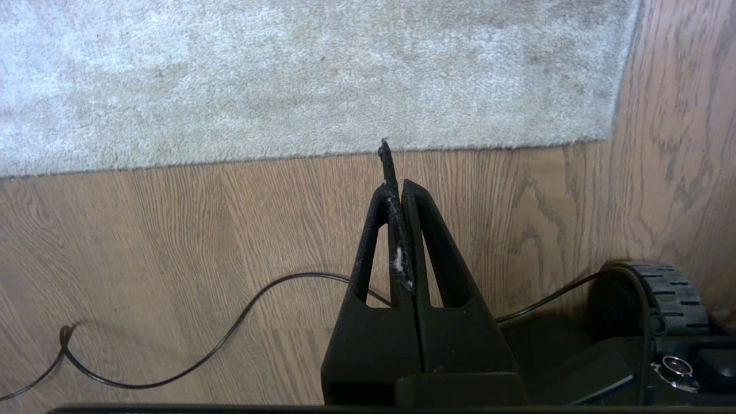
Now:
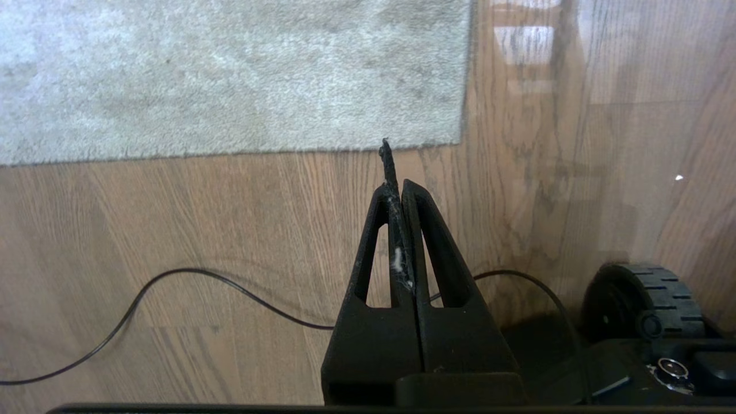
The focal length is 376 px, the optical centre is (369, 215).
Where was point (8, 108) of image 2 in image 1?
[152, 110]
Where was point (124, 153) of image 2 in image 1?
[263, 153]
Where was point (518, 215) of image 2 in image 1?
[654, 211]
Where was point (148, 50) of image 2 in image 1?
[303, 48]
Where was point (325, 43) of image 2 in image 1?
[488, 39]
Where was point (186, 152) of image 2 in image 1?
[327, 151]
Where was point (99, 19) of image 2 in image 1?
[258, 17]
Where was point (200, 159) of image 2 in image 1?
[339, 158]
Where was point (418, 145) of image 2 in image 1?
[572, 141]
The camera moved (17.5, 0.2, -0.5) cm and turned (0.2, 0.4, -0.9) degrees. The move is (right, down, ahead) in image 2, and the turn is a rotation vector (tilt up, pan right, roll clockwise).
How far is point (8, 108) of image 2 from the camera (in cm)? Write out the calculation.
Same point in image 1: (152, 110)
Lens distortion: small
With the camera's turn undone = (152, 110) rotated by (-0.2, -0.4, 0.9) degrees = (150, 108)
Disparity in x = 150 - 8 = 142 px
Pixels from centre = 150 - 369 = -219 px
Depth = (focal length * move right - pixels from centre * move ahead) / disparity = (376 * 17.5 - (-219) * (-0.5)) / 142 = (6580 - 109.5) / 142 = 6470.5 / 142 = 45.6 cm
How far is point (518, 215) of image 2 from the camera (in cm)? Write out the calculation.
Same point in image 1: (654, 211)
Lens distortion: small
With the camera's turn undone = (654, 211) rotated by (-0.2, -0.4, 0.9) degrees = (650, 217)
Disparity in x = 650 - 518 = 132 px
Pixels from centre = 650 - 369 = 281 px
Depth = (focal length * move right - pixels from centre * move ahead) / disparity = (376 * 17.5 - 281 * (-0.5)) / 132 = (6580 - (-140.5)) / 132 = 6720.5 / 132 = 50.9 cm
